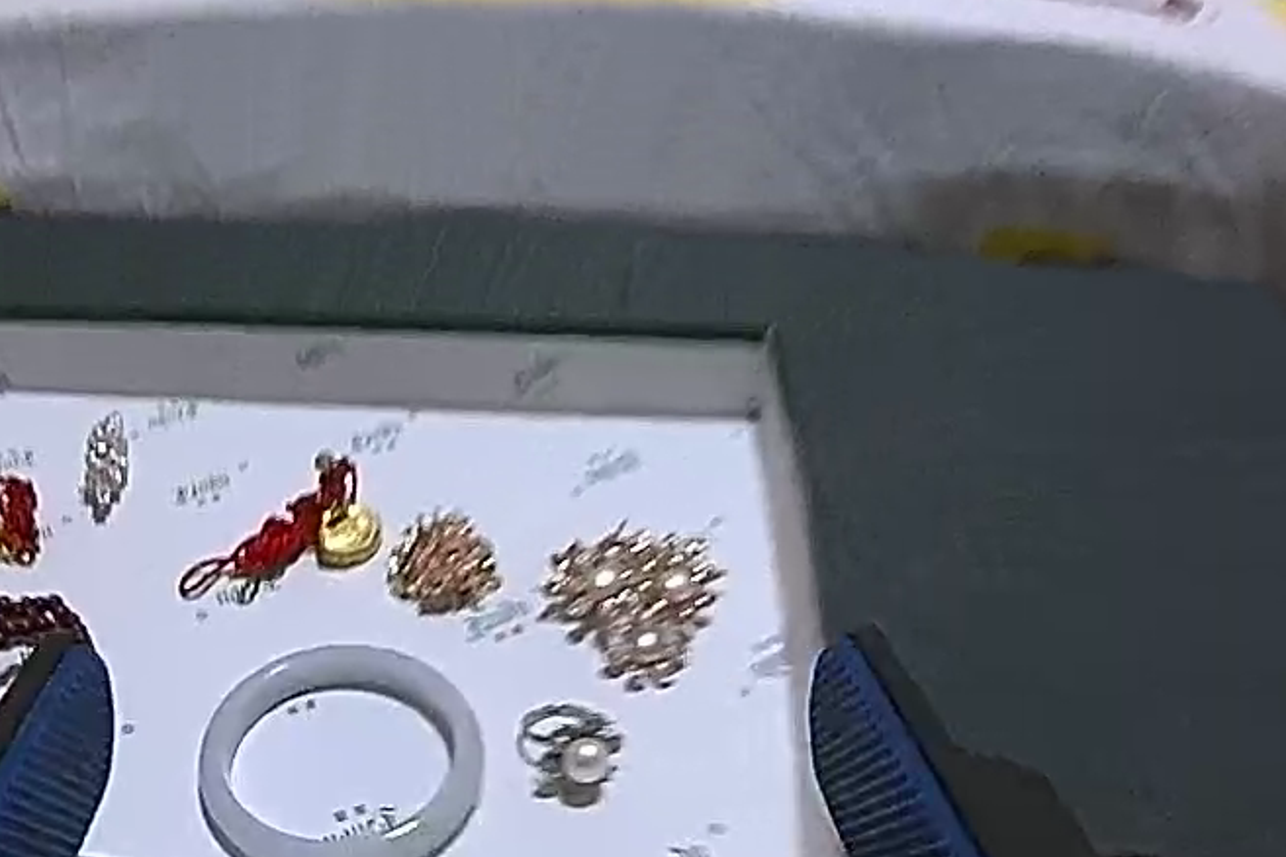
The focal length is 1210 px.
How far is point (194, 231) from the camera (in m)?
0.571
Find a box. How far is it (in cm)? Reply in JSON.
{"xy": [535, 437], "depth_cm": 38.8}
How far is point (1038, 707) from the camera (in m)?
0.290
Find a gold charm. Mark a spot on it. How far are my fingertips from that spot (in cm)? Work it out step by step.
Where the fingertips would meet: pixel (474, 676), depth ≈ 12.9 cm
Gold charm: pixel (633, 587), depth ≈ 33.0 cm
Forward = object depth - fingertip depth = 33.0 - 12.9 = 20.1 cm
Right of the fingertips ≈ 4.6 cm
Down from the fingertips ≈ 3.1 cm
Straight-line distance = √(forward² + right² + down²) = √(20.1² + 4.6² + 3.1²) = 20.9 cm
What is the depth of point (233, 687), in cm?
29.6
